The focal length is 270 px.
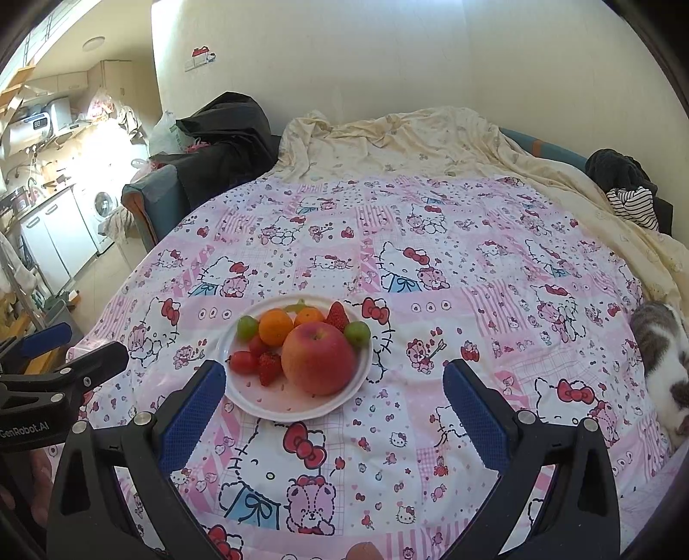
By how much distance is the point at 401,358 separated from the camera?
31.9cm

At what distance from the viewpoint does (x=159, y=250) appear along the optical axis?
0.477 metres

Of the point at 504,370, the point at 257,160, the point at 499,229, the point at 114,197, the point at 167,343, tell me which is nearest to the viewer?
the point at 504,370

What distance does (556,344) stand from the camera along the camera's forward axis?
25.9 centimetres

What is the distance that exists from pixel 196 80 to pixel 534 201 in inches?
74.57

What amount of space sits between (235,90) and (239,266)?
4.680ft

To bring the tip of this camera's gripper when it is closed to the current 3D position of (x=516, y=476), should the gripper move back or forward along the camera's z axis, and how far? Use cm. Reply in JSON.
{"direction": "back", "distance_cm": 8.7}

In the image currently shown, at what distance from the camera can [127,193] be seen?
1.489 feet

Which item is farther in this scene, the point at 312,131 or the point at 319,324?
the point at 312,131

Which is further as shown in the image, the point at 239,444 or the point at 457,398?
the point at 239,444

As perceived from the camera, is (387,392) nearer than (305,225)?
Yes

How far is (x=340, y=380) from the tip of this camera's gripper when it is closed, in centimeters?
15.7

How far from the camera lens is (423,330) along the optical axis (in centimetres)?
33.0

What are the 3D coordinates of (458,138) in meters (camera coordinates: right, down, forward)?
(0.668, -0.794, 1.147)

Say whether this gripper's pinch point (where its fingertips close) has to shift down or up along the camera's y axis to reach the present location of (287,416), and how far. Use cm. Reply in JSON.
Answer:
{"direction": "down", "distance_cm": 9.9}

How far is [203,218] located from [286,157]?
0.787 metres

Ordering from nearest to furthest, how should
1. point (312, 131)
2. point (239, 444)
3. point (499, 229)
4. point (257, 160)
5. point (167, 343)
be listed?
point (239, 444)
point (167, 343)
point (499, 229)
point (257, 160)
point (312, 131)

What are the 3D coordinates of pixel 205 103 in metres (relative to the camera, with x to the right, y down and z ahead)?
(-0.806, -1.150, 1.228)

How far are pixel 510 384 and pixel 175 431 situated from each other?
32.3cm

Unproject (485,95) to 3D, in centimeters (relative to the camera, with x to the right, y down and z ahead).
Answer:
(92.5, -115.9, 109.6)

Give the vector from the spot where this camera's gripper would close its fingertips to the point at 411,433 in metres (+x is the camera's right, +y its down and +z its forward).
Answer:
(0.078, 0.111, 0.100)

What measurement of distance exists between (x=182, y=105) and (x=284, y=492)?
6.376 feet

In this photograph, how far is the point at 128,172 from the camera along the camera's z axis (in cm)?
221.3

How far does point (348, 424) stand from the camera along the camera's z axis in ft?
0.819

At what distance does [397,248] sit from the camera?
0.481m

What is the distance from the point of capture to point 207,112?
1.006 metres

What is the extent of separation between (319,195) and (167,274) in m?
0.490
